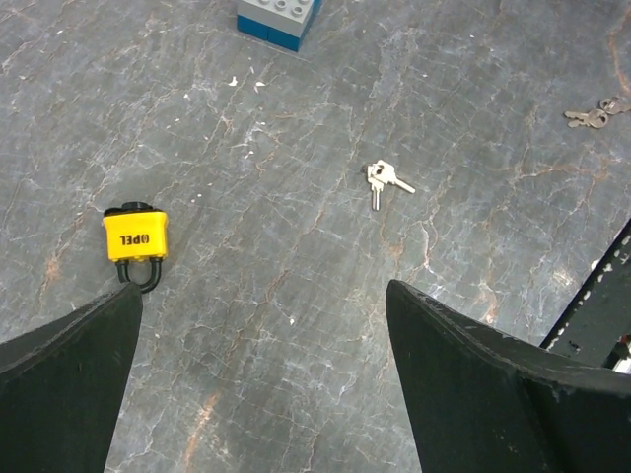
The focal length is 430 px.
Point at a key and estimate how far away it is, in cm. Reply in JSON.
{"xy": [595, 118], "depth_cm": 40.3}
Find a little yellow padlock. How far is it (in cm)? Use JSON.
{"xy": [133, 222], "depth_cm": 33.0}
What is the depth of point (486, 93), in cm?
40.8
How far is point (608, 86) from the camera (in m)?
0.415
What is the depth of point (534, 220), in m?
0.372
